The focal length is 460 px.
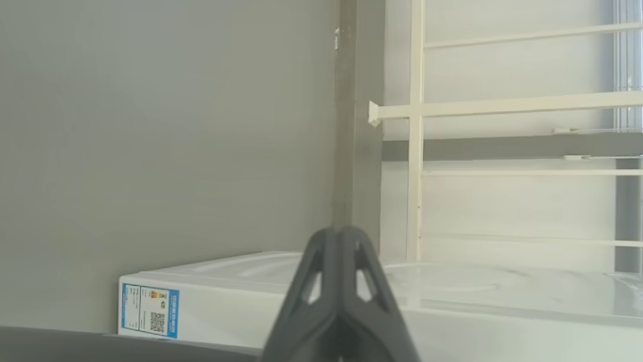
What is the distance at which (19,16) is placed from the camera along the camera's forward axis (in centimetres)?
54.8

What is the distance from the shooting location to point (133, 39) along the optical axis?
686 millimetres

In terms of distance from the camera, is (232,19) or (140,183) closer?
(140,183)

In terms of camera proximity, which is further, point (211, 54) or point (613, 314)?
point (211, 54)

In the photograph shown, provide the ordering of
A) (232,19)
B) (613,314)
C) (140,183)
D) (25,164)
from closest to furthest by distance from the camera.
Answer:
1. (613,314)
2. (25,164)
3. (140,183)
4. (232,19)

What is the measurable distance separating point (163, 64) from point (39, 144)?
0.772 feet

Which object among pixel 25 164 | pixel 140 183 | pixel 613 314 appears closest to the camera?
pixel 613 314

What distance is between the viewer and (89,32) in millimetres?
626

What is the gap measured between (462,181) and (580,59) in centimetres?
40.0

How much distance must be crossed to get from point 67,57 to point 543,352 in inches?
25.48

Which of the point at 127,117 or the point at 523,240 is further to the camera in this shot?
the point at 523,240

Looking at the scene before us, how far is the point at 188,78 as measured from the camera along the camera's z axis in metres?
0.79

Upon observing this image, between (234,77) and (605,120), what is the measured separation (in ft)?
2.65

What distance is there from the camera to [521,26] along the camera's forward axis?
108.8 cm

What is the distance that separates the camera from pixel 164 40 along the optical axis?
0.74m

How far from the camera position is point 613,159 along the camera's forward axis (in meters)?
0.97

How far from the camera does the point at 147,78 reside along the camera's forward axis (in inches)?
27.98

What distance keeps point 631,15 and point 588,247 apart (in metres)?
0.54

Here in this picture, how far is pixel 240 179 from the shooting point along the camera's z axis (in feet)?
2.97

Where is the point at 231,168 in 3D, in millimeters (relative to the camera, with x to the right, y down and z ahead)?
(-168, -23, 880)

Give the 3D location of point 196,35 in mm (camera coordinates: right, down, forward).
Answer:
(-217, -253, 798)

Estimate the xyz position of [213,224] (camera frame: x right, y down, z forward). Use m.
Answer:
(-0.190, 0.077, 0.838)

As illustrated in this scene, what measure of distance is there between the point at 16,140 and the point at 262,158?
1.565 feet
